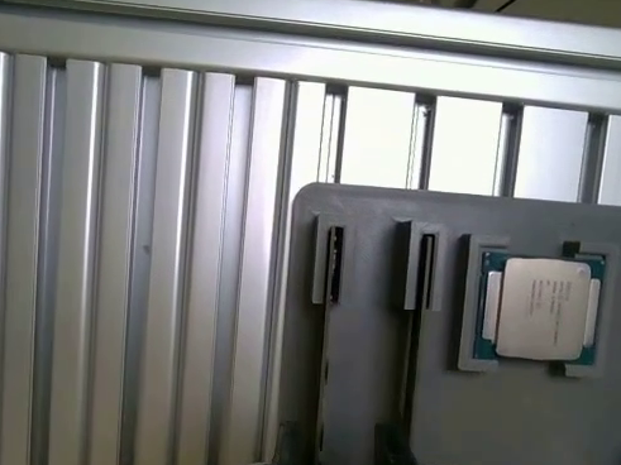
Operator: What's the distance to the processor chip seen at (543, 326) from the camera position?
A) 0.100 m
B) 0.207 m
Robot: B)
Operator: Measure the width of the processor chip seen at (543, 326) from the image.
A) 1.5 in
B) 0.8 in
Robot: A)
